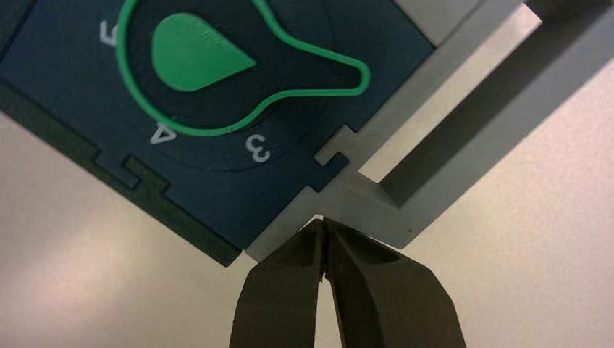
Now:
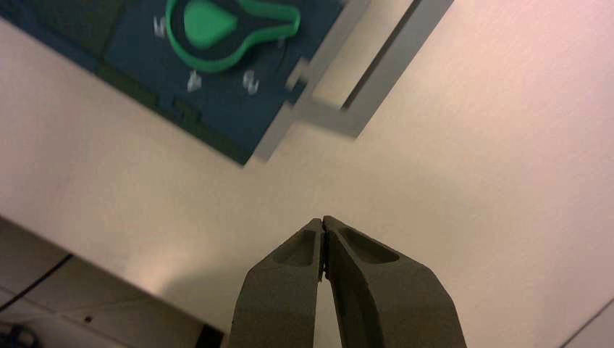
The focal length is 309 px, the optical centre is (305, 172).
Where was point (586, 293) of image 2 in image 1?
out of view
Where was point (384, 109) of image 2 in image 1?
hidden
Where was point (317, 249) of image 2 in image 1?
on the gripper
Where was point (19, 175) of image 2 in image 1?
out of view
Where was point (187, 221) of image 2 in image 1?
[116, 322]
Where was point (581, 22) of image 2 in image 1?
[601, 212]
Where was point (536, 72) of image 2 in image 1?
[544, 249]
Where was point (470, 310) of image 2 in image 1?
out of view
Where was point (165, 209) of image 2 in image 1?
[89, 304]
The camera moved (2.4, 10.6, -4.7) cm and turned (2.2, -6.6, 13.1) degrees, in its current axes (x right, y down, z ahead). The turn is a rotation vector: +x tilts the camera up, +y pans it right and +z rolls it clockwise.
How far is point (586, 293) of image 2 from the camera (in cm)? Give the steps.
Same point in image 1: out of view, so can't triangulate
Estimated depth ≈ 30.8 cm
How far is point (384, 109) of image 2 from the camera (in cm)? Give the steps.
Same point in image 1: hidden, so can't triangulate
Estimated depth ≈ 26.4 cm
